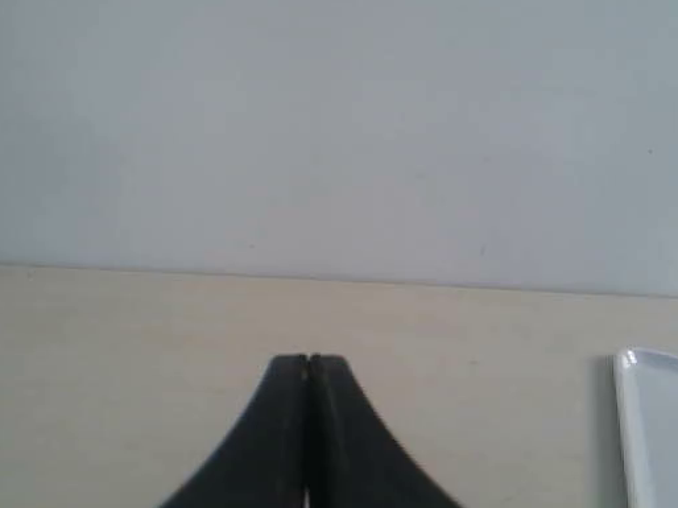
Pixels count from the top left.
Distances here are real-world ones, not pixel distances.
Straight-line distance, point (x=15, y=358) to point (x=63, y=309): 0.09 m.
Relative to the camera, point (x=15, y=358) sits at a depth of 0.53 m.
Point (x=186, y=345) appears at a camera distance of 0.57 m.
From the lens, point (x=156, y=496) is about 0.41 m away.
Measured in 3D, the distance from point (x=60, y=371) to point (x=251, y=230) is 0.25 m.
